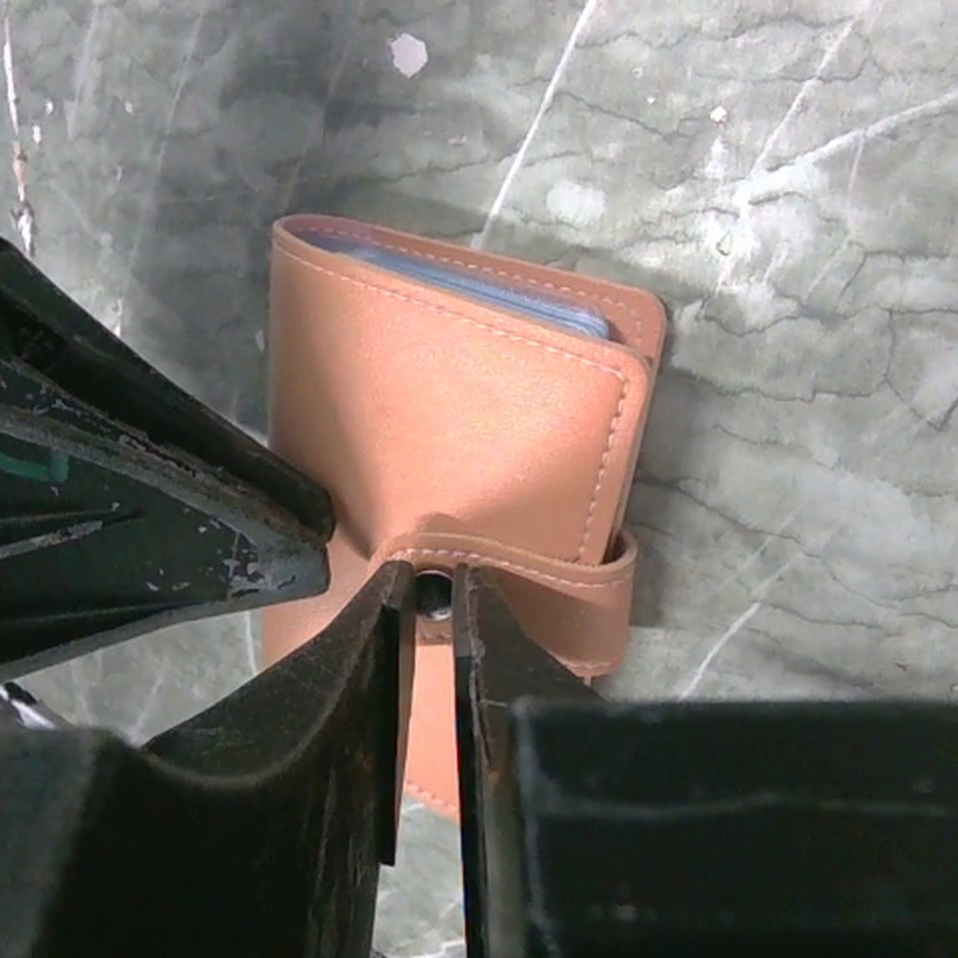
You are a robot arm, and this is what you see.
Q1. How far off are the gripper fingertips from the card holder at [462, 358]? Measure in m. No need to be exact.
A1. Approximately 0.04 metres

